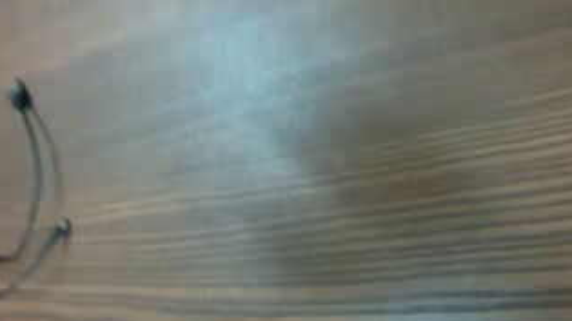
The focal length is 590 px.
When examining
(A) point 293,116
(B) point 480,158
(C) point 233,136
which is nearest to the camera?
(B) point 480,158

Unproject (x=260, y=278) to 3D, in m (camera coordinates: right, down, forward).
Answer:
(-0.018, 0.090, 0.456)

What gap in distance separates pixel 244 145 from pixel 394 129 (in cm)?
12.4

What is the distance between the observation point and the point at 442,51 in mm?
365

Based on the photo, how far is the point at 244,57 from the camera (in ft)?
1.47

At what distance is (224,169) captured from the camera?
1.533 ft

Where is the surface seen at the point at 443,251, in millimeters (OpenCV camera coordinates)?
(103, 59, 374)

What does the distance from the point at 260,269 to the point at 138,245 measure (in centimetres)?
12.7

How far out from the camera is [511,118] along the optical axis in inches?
13.54

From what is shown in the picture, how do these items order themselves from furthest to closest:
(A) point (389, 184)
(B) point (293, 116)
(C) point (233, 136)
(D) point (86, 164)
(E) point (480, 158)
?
(D) point (86, 164) > (C) point (233, 136) > (B) point (293, 116) > (A) point (389, 184) > (E) point (480, 158)

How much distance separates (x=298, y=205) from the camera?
0.43m

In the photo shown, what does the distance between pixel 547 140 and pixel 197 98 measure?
0.27m

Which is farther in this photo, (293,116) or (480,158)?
(293,116)

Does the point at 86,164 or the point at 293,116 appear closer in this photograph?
the point at 293,116

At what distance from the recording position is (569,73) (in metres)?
0.32

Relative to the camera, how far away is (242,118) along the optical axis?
0.45m

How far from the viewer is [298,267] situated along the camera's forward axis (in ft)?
1.43

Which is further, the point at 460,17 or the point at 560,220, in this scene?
the point at 460,17

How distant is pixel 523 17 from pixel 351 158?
0.15 metres

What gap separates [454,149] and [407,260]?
0.08 metres

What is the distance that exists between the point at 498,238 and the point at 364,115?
12.0cm

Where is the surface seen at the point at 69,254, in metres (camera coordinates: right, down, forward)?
(-0.199, 0.088, 0.575)

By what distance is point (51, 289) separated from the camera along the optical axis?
0.59 meters
